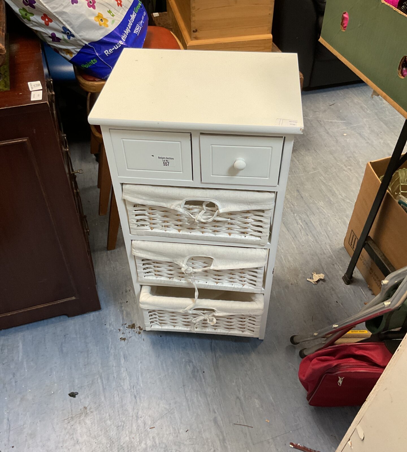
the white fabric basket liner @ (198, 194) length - 1 ft
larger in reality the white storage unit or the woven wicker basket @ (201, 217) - The white storage unit
